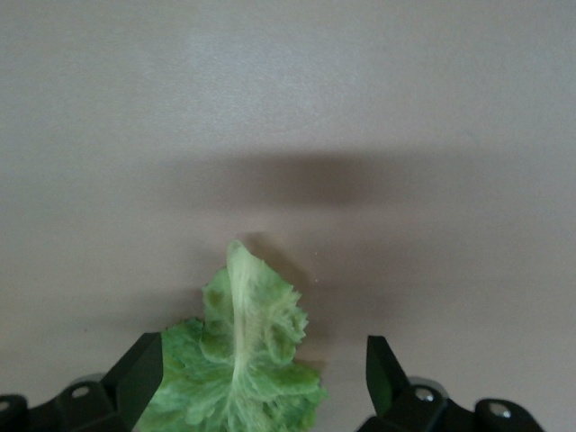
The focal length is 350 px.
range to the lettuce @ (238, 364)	0.194 metres
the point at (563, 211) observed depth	0.187 metres
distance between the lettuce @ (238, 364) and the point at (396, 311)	0.095 metres
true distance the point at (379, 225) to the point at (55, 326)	0.203 metres
